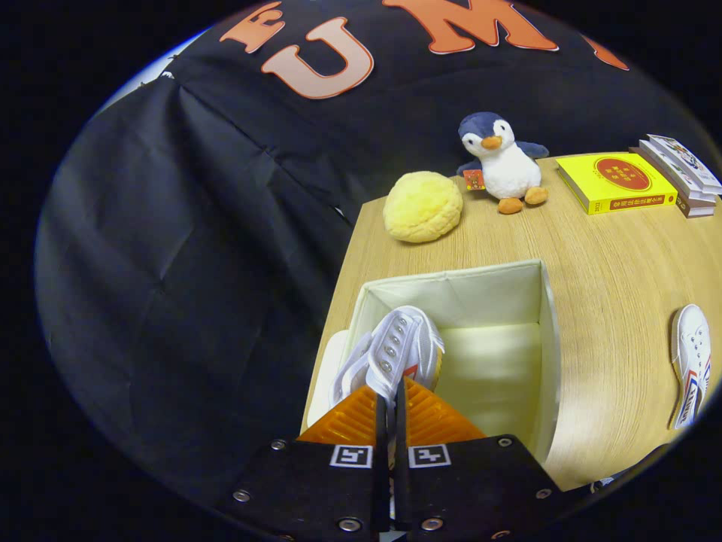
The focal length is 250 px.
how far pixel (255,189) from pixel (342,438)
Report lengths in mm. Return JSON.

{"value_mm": 818}

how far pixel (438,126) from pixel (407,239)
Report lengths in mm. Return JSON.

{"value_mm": 417}

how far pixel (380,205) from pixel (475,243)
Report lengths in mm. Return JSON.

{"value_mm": 324}

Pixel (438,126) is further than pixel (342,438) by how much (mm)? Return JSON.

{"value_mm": 467}

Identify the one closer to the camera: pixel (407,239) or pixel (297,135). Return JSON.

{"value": "pixel (407,239)"}

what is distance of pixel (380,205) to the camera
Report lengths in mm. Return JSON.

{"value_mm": 648}

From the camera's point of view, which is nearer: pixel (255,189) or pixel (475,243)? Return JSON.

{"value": "pixel (475,243)"}

